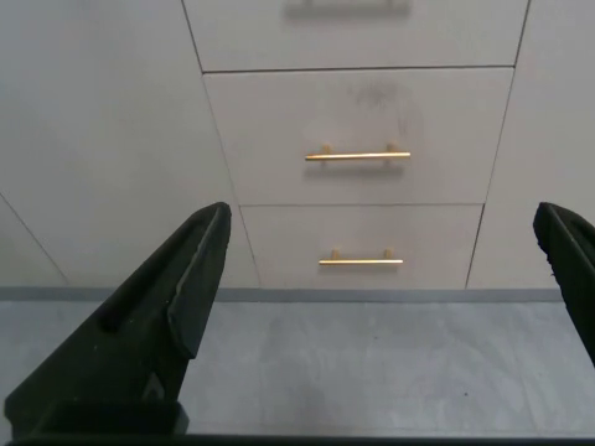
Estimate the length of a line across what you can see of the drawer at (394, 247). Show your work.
Real size ≈ 42.0 cm
Edges: (252, 247), (472, 247)
Apparent size = 472 - 252 = 220 px
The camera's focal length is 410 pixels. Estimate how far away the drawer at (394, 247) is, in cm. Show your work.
Depth = focal length · real size / apparent size = 410 · 42.0 / 220 = 78.3 cm
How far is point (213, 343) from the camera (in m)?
0.800
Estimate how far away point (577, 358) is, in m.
0.792
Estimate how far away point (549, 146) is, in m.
0.614
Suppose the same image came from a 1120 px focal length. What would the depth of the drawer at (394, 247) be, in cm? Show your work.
Depth = focal length · real size / apparent size = 1120 · 42.0 / 220 = 213.8 cm
